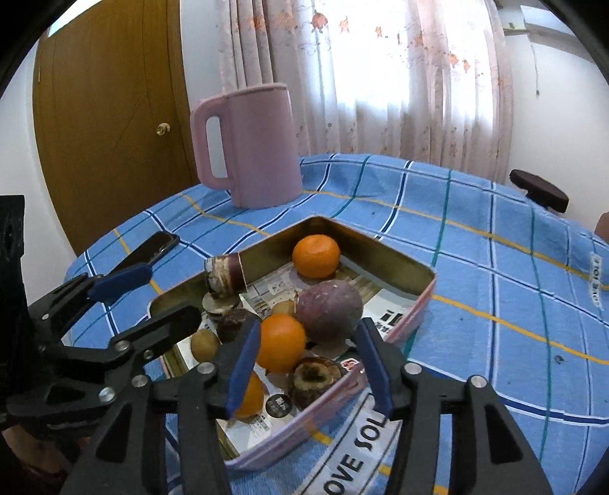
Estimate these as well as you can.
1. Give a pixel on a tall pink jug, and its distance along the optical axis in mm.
(247, 144), 333 millimeters
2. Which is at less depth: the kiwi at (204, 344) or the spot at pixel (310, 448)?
spot at pixel (310, 448)
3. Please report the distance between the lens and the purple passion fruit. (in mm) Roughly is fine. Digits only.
154
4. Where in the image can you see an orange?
(280, 341)
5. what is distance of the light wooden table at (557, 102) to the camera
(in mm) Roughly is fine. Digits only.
no light wooden table in view
